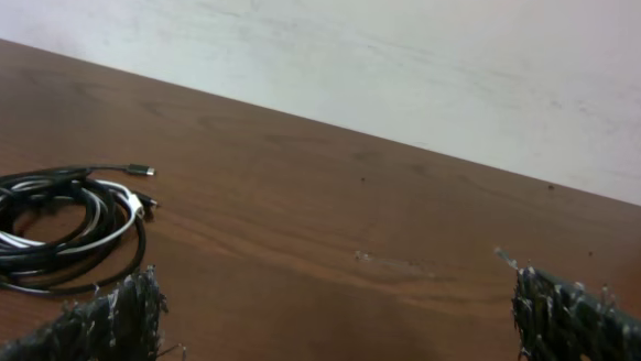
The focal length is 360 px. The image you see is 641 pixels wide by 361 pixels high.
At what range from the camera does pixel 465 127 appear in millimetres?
578

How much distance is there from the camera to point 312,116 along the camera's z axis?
612 millimetres

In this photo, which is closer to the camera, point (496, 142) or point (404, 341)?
point (404, 341)

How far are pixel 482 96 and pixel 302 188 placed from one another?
0.331 metres

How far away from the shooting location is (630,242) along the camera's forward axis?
0.486 metres

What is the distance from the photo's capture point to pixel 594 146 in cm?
56.0

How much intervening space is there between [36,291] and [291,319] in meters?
0.178

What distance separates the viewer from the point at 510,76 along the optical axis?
0.528m

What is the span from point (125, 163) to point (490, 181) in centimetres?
51.4

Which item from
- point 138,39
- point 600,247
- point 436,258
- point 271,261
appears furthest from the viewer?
point 138,39

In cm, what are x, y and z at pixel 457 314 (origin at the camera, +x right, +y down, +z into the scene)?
(12.2, 11.9, 31.6)

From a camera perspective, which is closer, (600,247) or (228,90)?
(600,247)

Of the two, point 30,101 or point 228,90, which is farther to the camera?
point 228,90

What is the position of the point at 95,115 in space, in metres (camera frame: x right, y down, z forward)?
(-0.302, -0.088, 0.483)

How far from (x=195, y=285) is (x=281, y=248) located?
0.279 feet

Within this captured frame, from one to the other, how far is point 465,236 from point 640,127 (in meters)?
0.375

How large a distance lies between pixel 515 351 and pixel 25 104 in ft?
2.043

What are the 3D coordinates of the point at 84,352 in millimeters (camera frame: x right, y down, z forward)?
(-46, 34, 71)

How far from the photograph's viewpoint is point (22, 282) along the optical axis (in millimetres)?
255

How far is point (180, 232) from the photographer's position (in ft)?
1.093

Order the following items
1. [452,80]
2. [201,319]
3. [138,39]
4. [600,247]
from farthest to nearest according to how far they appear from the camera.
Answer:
[138,39]
[452,80]
[600,247]
[201,319]

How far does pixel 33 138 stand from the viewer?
1.344 feet

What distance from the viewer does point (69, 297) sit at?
257mm
